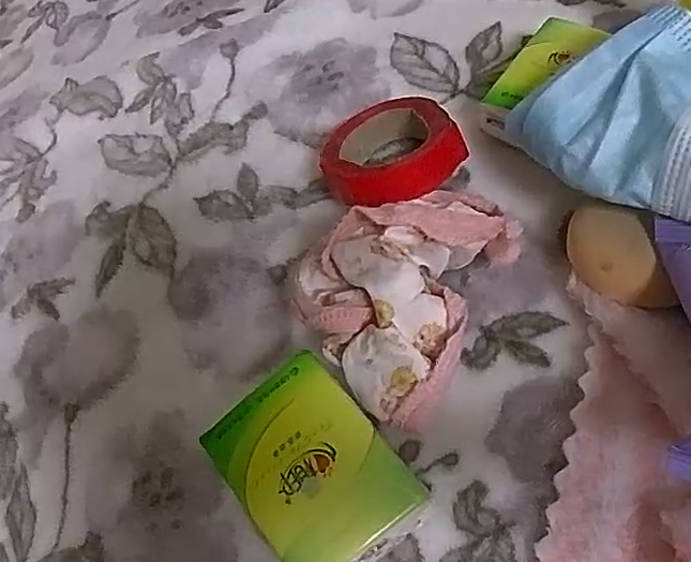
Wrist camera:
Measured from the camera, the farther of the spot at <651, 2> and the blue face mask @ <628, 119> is the spot at <651, 2>.
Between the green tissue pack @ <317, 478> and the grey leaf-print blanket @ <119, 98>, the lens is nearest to the green tissue pack.
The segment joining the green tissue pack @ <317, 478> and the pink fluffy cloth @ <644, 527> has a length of 10 cm.
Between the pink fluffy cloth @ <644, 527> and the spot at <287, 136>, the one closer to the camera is the pink fluffy cloth @ <644, 527>.
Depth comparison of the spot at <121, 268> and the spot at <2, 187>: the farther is the spot at <2, 187>.
